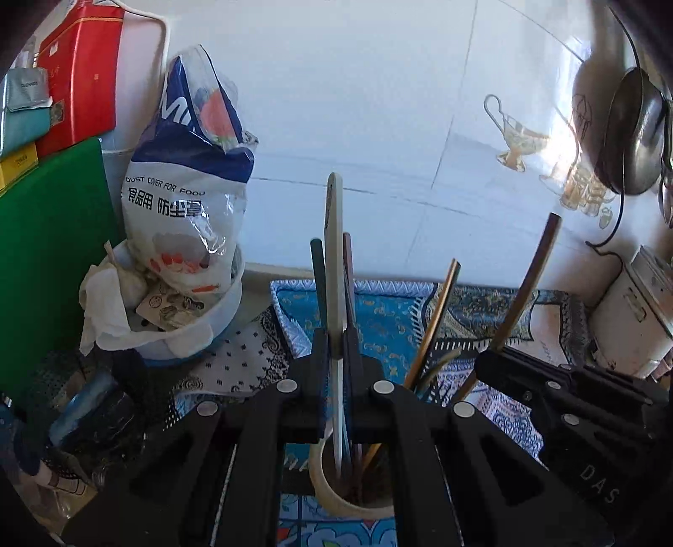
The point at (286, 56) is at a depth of 7.4 inches.
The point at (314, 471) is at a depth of 5.2 inches.
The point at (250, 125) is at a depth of 9.3 inches.
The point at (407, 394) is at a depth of 2.9 inches.
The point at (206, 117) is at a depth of 5.3 inches.
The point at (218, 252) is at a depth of 8.3 inches.
